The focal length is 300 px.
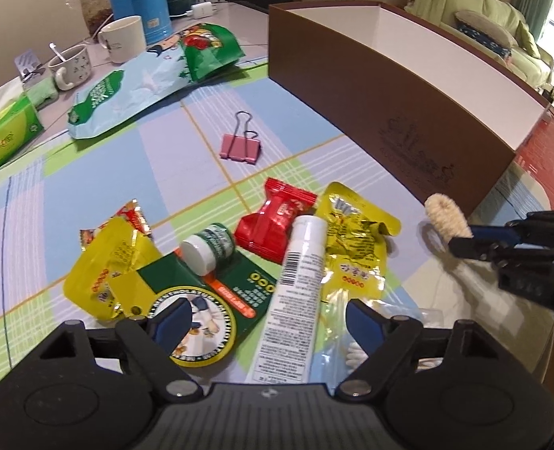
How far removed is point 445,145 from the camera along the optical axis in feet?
0.751

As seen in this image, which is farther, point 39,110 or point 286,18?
point 39,110

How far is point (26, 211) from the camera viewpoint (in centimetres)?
26.9

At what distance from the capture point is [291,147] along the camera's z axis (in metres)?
0.324

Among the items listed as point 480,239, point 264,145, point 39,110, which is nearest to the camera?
point 480,239

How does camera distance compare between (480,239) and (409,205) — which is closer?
(480,239)

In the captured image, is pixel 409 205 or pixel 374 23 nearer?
pixel 409 205

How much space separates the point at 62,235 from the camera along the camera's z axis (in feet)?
0.832

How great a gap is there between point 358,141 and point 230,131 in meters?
0.151

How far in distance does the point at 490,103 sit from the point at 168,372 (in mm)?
506

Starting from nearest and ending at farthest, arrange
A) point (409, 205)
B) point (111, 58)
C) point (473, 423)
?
point (473, 423), point (409, 205), point (111, 58)

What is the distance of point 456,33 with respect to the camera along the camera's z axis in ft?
4.292

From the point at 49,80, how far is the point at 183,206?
1.526 feet

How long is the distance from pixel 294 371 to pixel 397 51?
52.7cm

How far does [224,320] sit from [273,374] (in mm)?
53

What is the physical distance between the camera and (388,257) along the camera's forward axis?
252mm

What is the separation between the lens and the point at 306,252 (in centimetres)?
21.8

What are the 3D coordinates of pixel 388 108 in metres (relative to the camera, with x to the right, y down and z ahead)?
(0.111, -0.116, 0.263)

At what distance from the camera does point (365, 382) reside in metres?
0.061

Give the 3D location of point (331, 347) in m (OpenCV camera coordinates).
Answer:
(0.041, 0.090, 0.204)

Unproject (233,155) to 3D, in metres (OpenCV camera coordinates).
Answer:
(-0.046, -0.075, 0.309)

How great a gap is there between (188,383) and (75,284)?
17.2 centimetres

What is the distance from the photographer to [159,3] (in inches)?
18.46
